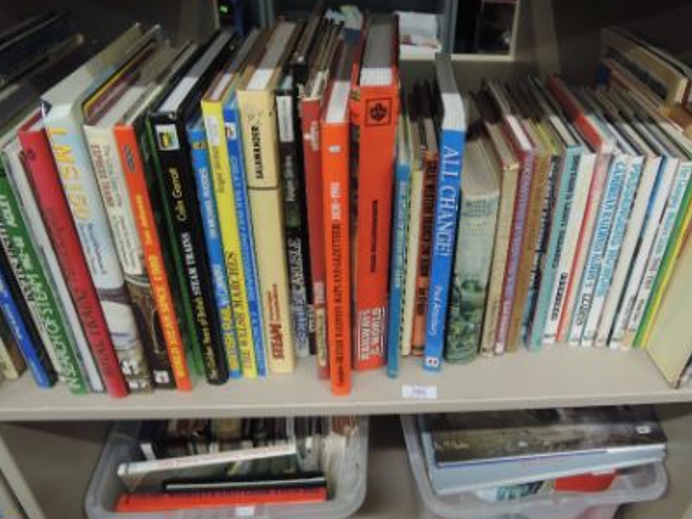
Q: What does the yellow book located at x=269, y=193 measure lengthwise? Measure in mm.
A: 334 mm
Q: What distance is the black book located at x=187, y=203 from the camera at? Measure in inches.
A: 27.7 in
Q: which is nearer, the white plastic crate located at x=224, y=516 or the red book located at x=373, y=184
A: The red book
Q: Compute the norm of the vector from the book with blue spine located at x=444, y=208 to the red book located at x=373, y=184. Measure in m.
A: 0.077 m
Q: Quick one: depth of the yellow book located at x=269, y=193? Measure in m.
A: 0.712 m
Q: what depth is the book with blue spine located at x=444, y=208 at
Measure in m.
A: 0.729 m
